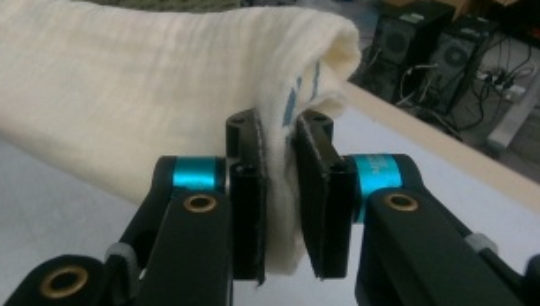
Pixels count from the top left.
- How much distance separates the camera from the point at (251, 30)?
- The camera sees the point at (251, 30) at a depth of 12.5 cm.
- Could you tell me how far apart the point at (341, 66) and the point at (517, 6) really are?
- The point at (517, 6) lies at a distance from the point at (341, 66) of about 280.4 cm.
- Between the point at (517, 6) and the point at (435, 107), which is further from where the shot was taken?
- Between the point at (517, 6) and the point at (435, 107), the one that lies farther from the camera is the point at (517, 6).
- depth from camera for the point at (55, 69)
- From the viewpoint of this photo, the point at (55, 69) is 14.4 cm away.
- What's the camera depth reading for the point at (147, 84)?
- The z-distance from the camera to the point at (147, 84) is 13.8 cm.
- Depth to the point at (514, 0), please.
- The range from the camera to the point at (514, 0) is 218.0 cm.
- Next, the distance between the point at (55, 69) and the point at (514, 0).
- Measured in 3D, the distance from the point at (55, 69) to the point at (514, 0) is 261.5 cm.
